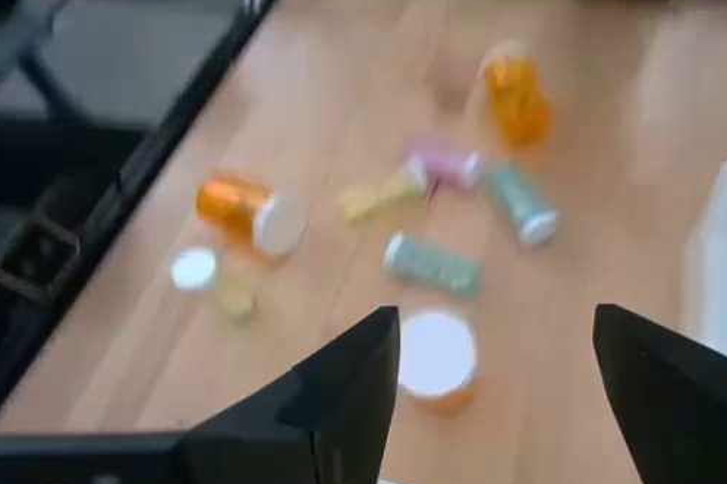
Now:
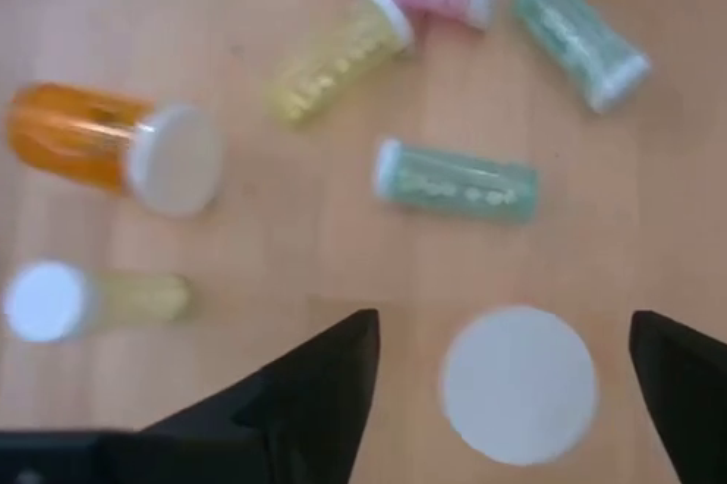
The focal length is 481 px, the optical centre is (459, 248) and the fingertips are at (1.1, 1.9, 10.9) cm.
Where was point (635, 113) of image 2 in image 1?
[551, 250]
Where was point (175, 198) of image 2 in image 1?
[269, 246]
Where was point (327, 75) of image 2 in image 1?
[374, 200]
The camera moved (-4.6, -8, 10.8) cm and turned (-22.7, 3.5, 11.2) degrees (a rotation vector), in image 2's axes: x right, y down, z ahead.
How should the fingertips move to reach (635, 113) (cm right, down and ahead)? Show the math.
In image 1: (551, 250)
Lens distortion: small
Corrected for the turn = (551, 250) rotated by (22.7, -3.5, -11.2) degrees = (506, 34)
Disparity in x = 506 − 635 = -129 px
Pixels from centre = 506 − 459 = 47 px
Depth = (focal length × move right − pixels from centre × move ahead) / disparity = (481 × (-4.6) − 47 × 10.8) / (-129) = (-2212.6 − 507.6) / (-129) = -2720.2 / (-129) = 21.1 cm
Right of the camera = (x − centre x) × depth / focal length = (635 − 459) × 21.1 / 481 = 7.7 cm
Down from the camera = (y − centre y) × depth / focal length = (113 − 248) × 21.1 / 481 = -5.9 cm
From the fingertips = (right, down, depth) − fingertips = (7.7, -5.9, 21.1) − (1.1, 1.9, 10.9) = (6.6, -7.8, 10.2) cm
Between the fingers? no
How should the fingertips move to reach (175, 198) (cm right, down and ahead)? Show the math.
In image 1: (269, 246)
Lens distortion: small
Corrected for the turn = (269, 246) rotated by (22.7, -3.5, -11.2) degrees = (203, 89)
Disparity in y = 89 − 198 = -109 px
Pixels from centre = 89 − 248 = -159 px
Depth = (focal length × move down − pixels from centre × move ahead) / disparity = (481 × (-8) − (-159) × 10.8) / (-109) = (-3848 − (-1717.2)) / (-109) = -2130.8 / (-109) = 19.5 cm
Right of the camera = (x − centre x) × depth / focal length = (175 − 459) × 19.5 / 481 = -11.5 cm
Down from the camera = (y − centre y) × depth / focal length = (198 − 248) × 19.5 / 481 = -2.0 cm
From the fingertips = (right, down, depth) − fingertips = (-11.5, -2.0, 19.5) − (1.1, 1.9, 10.9) = (-12.6, -3.9, 8.6) cm
Between the fingers? no
